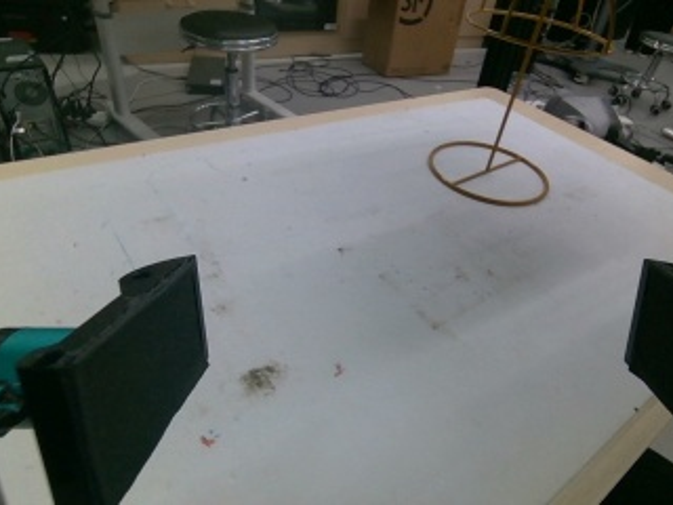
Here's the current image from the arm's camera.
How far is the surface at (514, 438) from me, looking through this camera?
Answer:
30.2 cm, roughly.
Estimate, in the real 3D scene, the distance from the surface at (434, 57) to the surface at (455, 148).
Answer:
Just about 252.7 cm.
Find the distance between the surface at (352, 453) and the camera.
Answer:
Roughly 28.7 cm.
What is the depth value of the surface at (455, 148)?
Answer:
I'd estimate 64.6 cm.
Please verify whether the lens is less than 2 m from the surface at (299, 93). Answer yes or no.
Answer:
no
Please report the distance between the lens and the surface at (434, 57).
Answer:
Estimated at 287.6 cm.
